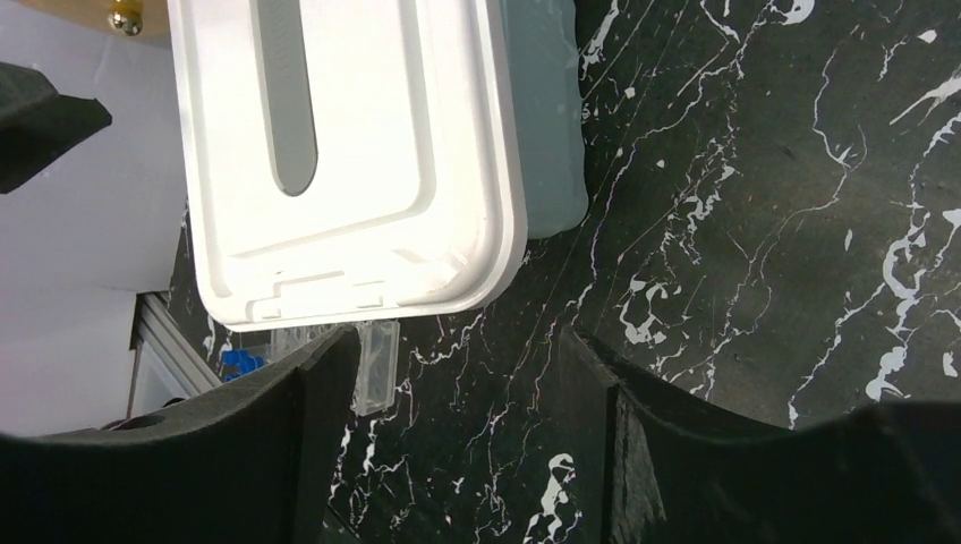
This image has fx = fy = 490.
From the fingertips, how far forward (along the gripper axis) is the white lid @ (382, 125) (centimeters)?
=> 9.3 centimeters
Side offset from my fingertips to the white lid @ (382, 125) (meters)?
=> left 0.031 meters
